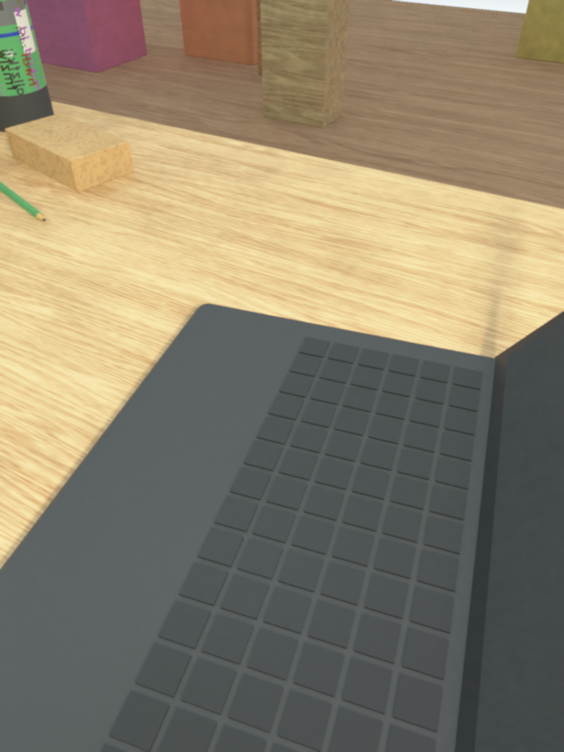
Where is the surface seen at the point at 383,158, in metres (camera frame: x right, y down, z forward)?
(0.370, -0.792, 2.189)

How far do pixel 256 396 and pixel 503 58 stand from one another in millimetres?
3523

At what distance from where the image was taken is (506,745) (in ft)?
0.641

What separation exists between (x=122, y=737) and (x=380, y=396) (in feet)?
0.689

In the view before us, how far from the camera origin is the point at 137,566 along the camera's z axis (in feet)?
0.873

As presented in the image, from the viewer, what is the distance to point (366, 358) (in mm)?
372

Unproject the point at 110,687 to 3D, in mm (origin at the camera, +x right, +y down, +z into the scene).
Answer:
(-65, 118, 228)

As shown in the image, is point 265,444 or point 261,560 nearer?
point 261,560

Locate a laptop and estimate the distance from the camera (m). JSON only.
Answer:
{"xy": [302, 554], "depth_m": 0.269}

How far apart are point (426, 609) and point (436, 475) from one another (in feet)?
0.239

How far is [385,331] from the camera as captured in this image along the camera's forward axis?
41.3 centimetres

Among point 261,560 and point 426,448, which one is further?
point 426,448

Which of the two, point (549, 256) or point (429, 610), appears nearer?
point (429, 610)

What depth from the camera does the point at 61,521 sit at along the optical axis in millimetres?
284

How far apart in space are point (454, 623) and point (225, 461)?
0.132 m

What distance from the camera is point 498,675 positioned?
216mm

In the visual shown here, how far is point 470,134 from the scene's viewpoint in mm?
2367

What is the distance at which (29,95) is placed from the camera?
0.686m
